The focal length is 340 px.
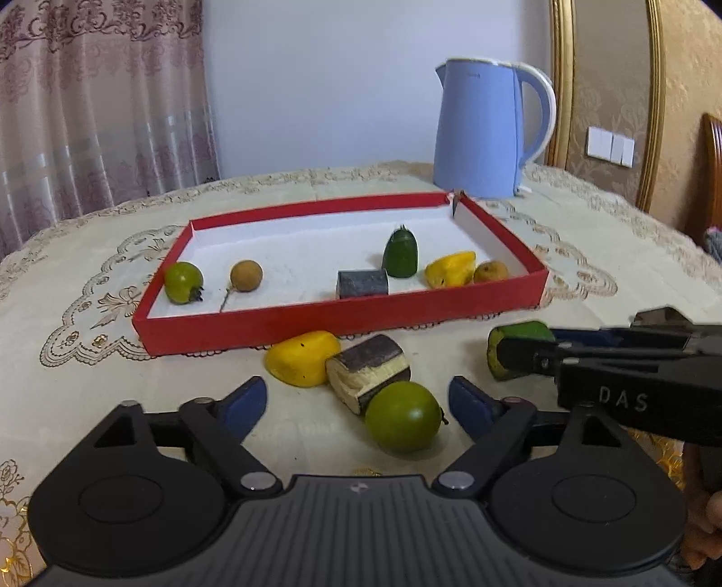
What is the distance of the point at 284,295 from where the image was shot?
0.889 ft

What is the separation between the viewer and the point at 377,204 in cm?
37.8

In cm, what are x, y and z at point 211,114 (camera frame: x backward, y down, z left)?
(-113.5, -75.8, 59.9)

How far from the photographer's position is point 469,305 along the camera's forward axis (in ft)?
0.776

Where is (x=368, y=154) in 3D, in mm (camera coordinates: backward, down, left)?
(-1193, -549, -39)

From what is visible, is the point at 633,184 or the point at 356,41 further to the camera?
the point at 356,41

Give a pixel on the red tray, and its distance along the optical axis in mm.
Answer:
[343,323], 221 mm

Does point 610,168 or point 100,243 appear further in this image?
point 610,168

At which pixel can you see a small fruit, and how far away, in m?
(403, 422), 0.144 m

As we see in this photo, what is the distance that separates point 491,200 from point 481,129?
11.4 cm

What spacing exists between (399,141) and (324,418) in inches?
46.95

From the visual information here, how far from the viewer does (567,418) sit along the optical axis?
0.079 meters

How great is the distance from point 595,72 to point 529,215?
2.361 feet

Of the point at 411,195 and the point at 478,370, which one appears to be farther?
the point at 411,195

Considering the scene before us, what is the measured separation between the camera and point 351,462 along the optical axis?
15.3 centimetres

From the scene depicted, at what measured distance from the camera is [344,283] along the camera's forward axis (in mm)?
223

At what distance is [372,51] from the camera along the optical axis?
0.963m

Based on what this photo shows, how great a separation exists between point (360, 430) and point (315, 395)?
0.036m

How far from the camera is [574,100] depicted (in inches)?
27.73
